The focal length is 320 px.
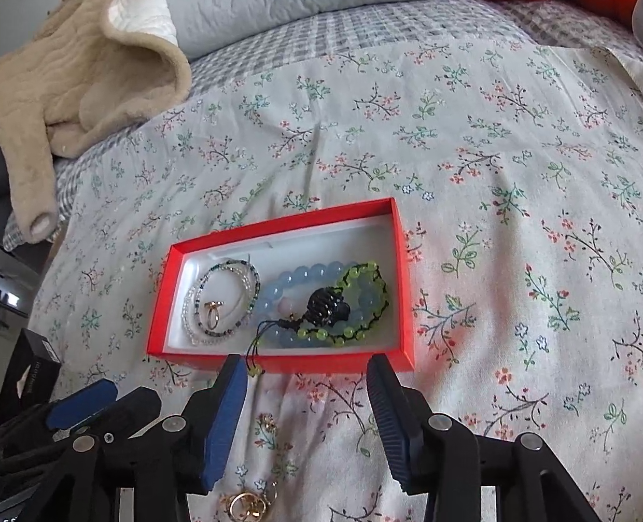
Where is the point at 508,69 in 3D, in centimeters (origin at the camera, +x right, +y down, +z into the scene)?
(22.5, -23.3, 28.3)

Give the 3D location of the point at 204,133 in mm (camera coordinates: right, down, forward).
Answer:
(-170, -190, 422)

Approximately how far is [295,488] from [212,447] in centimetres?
14.1

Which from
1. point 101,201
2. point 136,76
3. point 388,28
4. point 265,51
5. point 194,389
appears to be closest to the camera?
point 194,389

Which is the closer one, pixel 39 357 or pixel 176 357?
pixel 176 357

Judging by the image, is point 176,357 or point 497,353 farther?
point 176,357

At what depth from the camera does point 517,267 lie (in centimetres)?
19.0

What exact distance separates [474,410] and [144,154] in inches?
22.38

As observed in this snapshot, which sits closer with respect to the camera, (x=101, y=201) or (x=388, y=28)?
(x=388, y=28)

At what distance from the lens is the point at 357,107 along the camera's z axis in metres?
0.35

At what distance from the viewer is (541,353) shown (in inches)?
6.30

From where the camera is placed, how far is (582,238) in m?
0.18

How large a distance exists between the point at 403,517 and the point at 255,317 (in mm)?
159

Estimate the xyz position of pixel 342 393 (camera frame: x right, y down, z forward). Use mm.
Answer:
(14, 85, 193)

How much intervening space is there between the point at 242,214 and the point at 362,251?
161 millimetres

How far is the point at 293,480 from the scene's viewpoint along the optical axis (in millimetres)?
172

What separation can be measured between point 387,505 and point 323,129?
1.195 ft

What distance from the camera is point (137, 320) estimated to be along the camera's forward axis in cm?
29.3

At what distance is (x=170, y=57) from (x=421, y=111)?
416mm

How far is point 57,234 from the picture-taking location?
0.63 meters

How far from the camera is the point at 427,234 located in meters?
0.23

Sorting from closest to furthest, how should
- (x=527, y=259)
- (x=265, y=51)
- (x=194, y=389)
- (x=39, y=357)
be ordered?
(x=527, y=259), (x=194, y=389), (x=39, y=357), (x=265, y=51)

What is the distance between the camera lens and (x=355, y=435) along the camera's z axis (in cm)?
17.6
